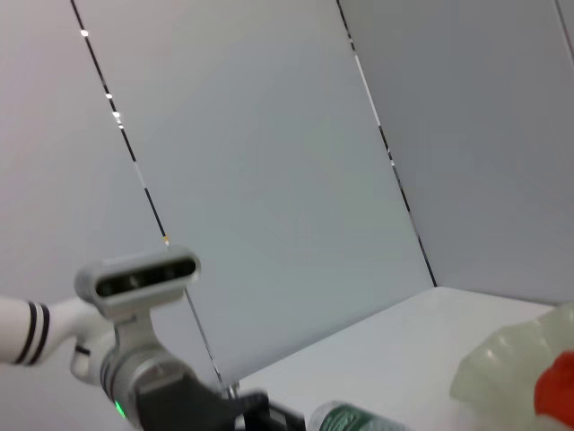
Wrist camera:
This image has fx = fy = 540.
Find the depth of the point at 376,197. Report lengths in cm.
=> 95.4 centimeters
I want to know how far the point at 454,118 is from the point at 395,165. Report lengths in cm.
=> 19.8 centimeters
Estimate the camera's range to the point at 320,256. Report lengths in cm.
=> 92.9 centimeters
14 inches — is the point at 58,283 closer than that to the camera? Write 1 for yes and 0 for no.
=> 0
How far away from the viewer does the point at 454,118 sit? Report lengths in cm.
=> 76.8 centimeters
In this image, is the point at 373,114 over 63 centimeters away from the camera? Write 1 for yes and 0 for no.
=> 1
